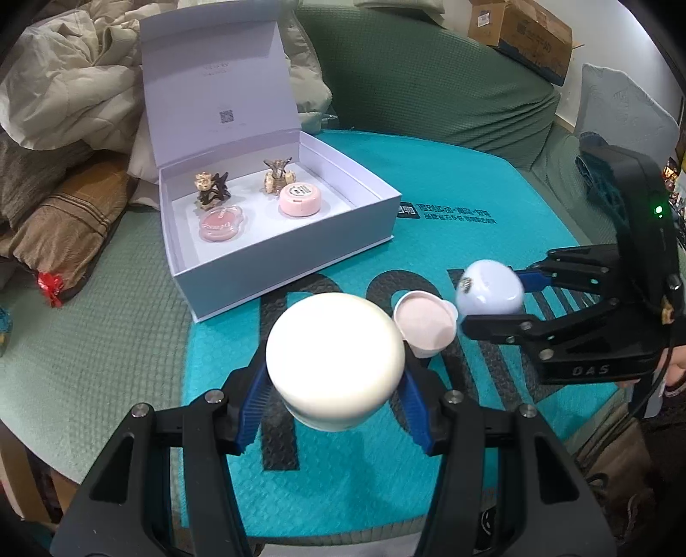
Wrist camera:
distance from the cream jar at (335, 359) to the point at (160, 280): 23 cm
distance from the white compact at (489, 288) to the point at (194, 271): 20 cm
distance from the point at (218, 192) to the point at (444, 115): 57 cm
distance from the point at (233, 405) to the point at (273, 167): 30 cm
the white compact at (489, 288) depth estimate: 15 cm
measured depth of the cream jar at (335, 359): 8 cm
